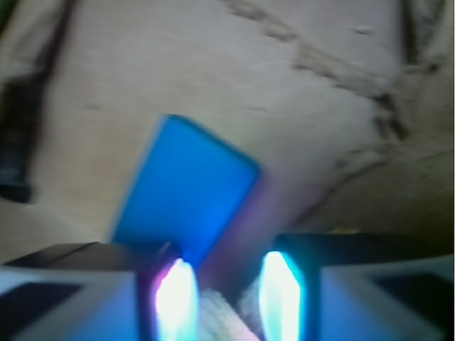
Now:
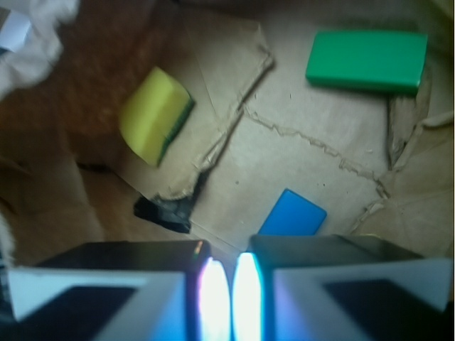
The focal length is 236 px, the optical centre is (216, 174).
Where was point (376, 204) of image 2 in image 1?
[368, 152]
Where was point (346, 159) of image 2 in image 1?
[312, 48]
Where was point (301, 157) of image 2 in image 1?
[216, 46]
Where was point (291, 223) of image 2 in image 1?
[182, 192]
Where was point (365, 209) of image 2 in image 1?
[344, 162]
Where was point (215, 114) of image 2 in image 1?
out of view
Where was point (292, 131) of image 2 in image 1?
out of view
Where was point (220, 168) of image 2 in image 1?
[64, 78]
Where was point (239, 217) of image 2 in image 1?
[105, 175]
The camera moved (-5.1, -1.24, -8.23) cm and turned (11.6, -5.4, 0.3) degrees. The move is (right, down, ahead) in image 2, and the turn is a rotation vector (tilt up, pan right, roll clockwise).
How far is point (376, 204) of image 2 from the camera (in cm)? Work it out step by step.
In image 1: (368, 152)
Lens distortion: too large to triangulate
Depth ~ 14.0 cm
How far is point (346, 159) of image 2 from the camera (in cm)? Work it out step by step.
In image 1: (312, 48)
Lens distortion: small
Corrected for the turn = (312, 48) rotated by (-11.6, 5.4, -0.3) degrees = (329, 100)
Disparity in y = 100 - 159 = -59 px
Pixels from centre = 100 - 174 = -74 px
Depth = (focal length * move down - pixels from centre * move ahead) / disparity = (236 * (-1.24) - (-74) * (-8.23)) / (-59) = (-292.64 - 609.02) / (-59) = -901.66 / (-59) = 15.3 cm
